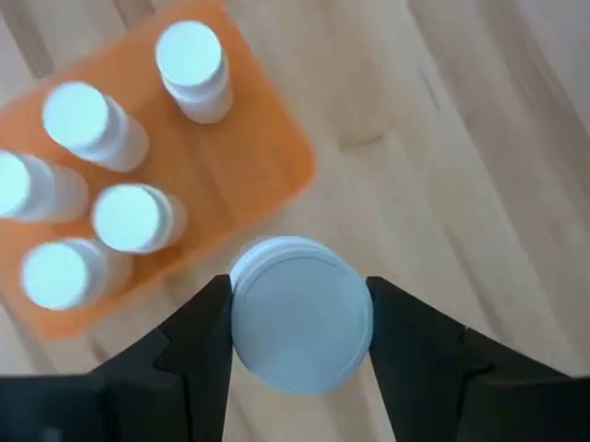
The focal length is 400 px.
lens-to-pixel x=476, y=235 distance ... 0.30 metres
depth reading for pixel x=291, y=352 ... 0.10 metres
camera depth of pixel x=368, y=300 ... 0.10 metres
